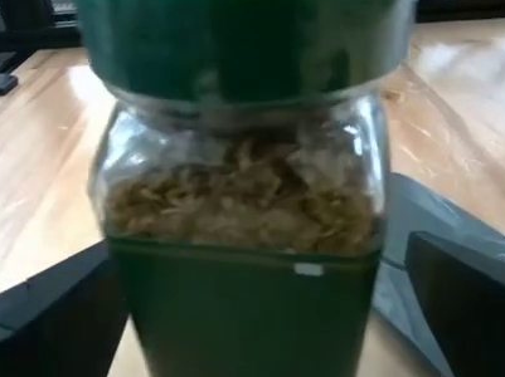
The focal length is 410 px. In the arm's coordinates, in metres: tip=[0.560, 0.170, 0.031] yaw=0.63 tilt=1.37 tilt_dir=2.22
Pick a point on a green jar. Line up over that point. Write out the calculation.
Green jar: at (243, 47)
Going straight down, the gripper lands at: (280, 334)
Error right in the picture: about -0.004 m
Error up in the picture: about -0.036 m, ignoring height (the point only appears above the landing spot because of the viewpoint)
Picture right, in the arm's axes = (cos(yaw), sin(yaw)) = (cos(0.63), sin(0.63)) = (0.808, 0.589)
Picture up, in the arm's axes = (-sin(yaw), cos(yaw)) = (-0.589, 0.808)
Move = error right * picture right + error up * picture up = -0.004 * (0.808, 0.589) + (-0.036) * (-0.589, 0.808) = (0.018, -0.031) m
New position = tip + move = (0.560, 0.170) + (0.018, -0.031) = (0.578, 0.139) m
Length of the move = sqrt(0.018^2 + (-0.031)^2) = 0.036 m
Already lined up (within 0.02 m)? 0.036 >= 0.02, so no
